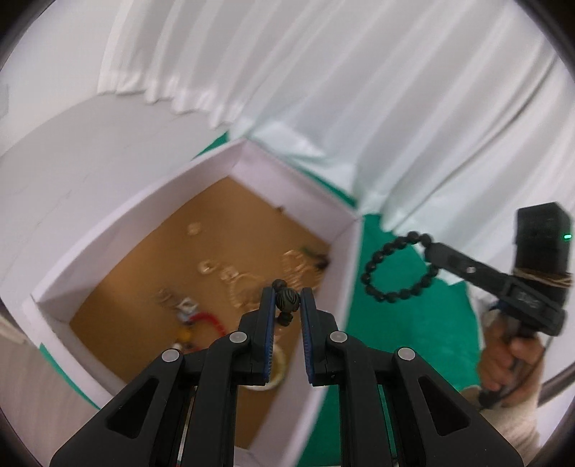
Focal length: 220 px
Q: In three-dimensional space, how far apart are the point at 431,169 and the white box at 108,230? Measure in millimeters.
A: roughly 749 mm
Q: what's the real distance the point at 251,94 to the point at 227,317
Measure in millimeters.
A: roughly 535 mm
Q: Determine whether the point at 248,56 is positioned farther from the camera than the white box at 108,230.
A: yes
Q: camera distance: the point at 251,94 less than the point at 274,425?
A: no
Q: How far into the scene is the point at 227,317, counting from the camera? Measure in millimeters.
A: roughly 289 mm
